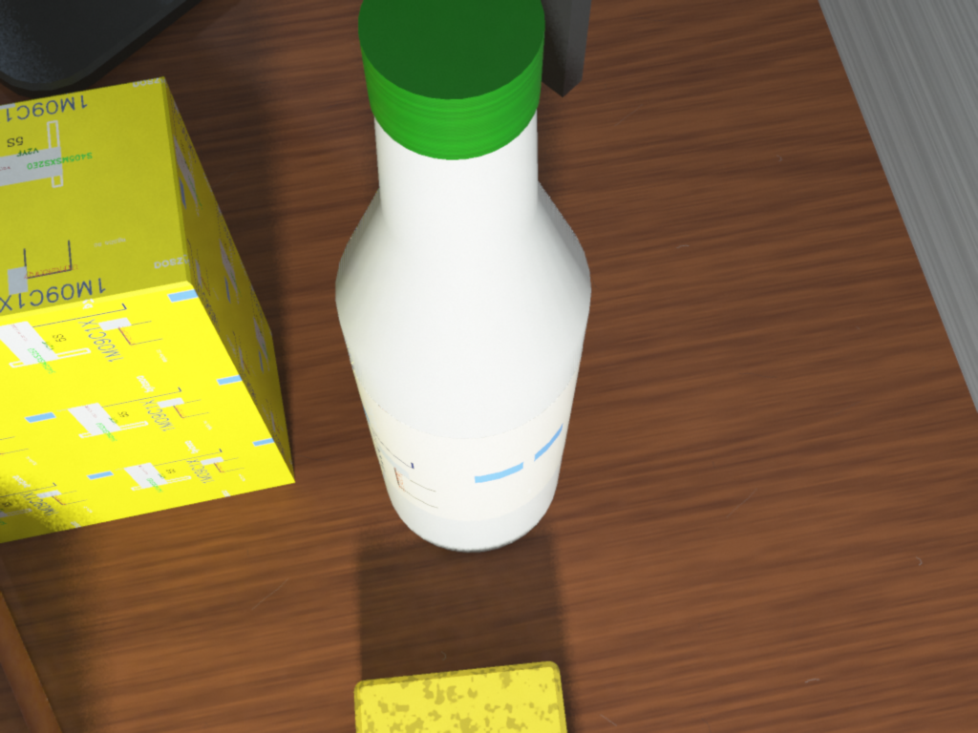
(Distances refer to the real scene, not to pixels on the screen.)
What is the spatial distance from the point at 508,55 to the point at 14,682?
278 millimetres

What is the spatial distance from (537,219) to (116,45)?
289 millimetres

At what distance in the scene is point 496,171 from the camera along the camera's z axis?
0.660 ft

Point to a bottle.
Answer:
(462, 273)

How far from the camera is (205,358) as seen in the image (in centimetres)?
29.2

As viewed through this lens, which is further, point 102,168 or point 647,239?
point 647,239

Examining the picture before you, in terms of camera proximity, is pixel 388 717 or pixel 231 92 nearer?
pixel 388 717

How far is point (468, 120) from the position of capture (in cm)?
18.4

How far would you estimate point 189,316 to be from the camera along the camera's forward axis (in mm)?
270

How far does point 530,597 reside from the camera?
379 millimetres

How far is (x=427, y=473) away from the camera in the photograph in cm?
31.1

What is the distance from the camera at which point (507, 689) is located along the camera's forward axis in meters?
0.34

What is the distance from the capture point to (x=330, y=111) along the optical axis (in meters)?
0.45

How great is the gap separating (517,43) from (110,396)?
168 millimetres

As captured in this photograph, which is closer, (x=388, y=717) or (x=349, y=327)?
(x=349, y=327)

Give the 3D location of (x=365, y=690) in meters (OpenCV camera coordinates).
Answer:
(-0.037, 0.097, 0.343)

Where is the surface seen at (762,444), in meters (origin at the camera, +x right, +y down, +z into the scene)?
(0.095, 0.027, 0.400)

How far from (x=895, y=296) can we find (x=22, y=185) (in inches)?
11.88
